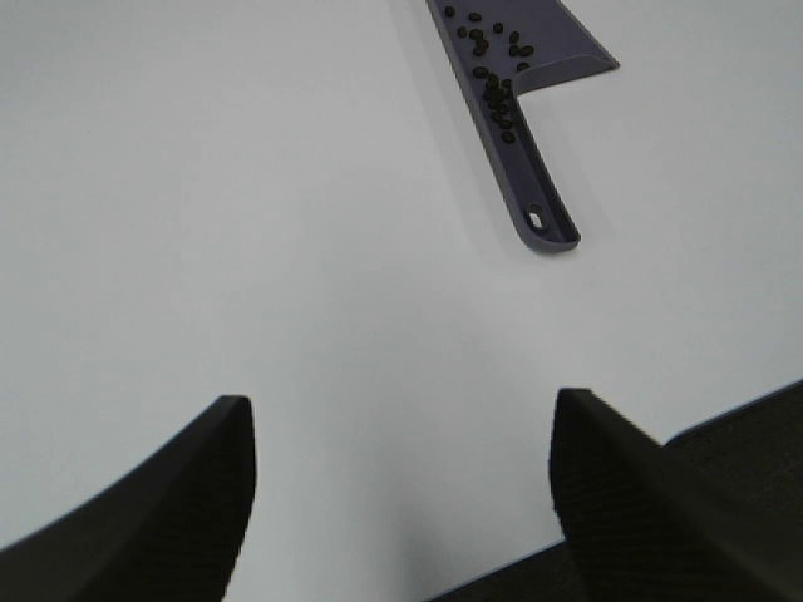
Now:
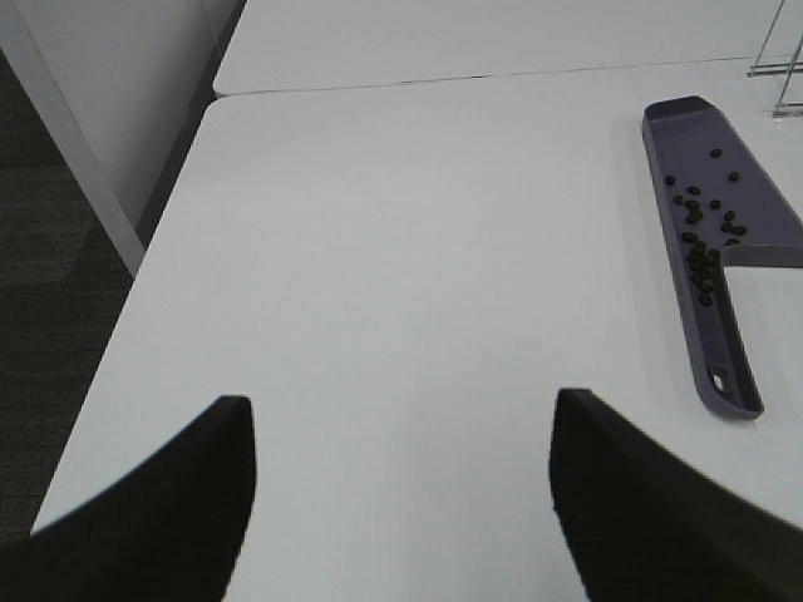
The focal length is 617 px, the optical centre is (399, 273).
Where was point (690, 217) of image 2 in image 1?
[477, 49]
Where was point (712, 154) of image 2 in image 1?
out of view
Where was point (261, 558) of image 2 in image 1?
hidden
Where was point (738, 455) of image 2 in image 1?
[565, 286]
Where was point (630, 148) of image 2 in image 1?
out of view
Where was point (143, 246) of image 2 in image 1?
out of view
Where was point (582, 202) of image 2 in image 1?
[367, 59]
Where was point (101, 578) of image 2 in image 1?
on the gripper
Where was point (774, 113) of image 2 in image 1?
out of view
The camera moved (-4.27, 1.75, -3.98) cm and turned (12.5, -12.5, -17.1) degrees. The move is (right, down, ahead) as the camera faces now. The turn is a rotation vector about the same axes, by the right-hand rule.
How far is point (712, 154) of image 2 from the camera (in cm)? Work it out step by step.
In image 1: out of view, so can't triangulate
Estimated depth: about 54.2 cm
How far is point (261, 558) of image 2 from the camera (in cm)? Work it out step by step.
In image 1: hidden, so can't triangulate
Estimated depth: about 35.0 cm
